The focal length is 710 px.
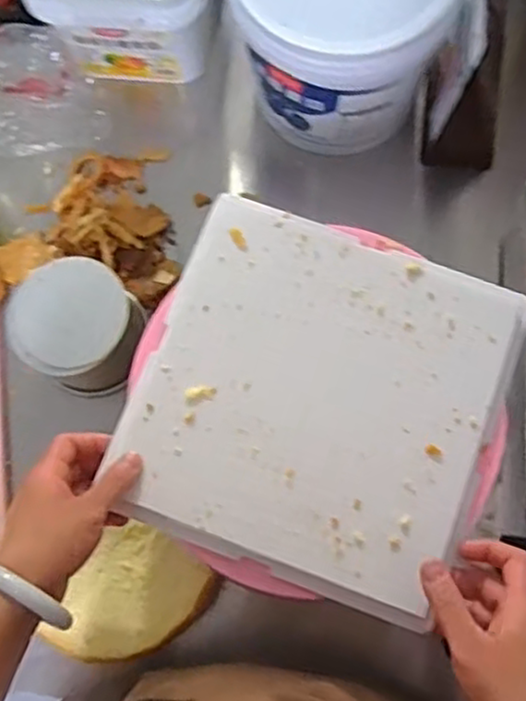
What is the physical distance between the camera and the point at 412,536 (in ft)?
1.69

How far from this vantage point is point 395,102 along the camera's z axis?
2.173ft

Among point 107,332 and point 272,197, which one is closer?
point 107,332

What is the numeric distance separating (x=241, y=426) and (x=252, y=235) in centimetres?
15.2

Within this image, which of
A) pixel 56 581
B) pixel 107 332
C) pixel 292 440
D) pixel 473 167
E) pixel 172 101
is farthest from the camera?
pixel 172 101

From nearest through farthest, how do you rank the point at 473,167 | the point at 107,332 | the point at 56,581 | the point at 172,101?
1. the point at 56,581
2. the point at 107,332
3. the point at 473,167
4. the point at 172,101

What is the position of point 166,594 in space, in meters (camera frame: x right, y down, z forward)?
(-0.082, 0.208, 0.616)

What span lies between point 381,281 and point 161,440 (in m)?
0.21

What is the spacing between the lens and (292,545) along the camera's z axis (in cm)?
52.3

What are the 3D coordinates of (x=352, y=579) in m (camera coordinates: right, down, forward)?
(0.065, 0.165, 0.517)

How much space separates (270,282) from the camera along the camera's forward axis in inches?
22.04

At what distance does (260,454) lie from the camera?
1.748 feet

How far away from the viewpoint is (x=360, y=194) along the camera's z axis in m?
0.89

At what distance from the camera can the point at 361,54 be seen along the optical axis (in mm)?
572

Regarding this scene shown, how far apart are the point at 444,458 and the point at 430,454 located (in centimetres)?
1.1

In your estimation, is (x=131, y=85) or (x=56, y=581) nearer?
(x=56, y=581)

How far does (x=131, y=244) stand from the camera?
0.70 metres

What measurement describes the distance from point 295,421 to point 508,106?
52.4 centimetres

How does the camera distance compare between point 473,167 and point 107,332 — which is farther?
point 473,167

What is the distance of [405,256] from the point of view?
565 millimetres

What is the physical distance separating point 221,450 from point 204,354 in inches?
2.93

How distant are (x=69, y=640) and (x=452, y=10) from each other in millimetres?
607

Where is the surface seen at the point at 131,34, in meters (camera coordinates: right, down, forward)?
(-0.123, -0.296, 0.668)
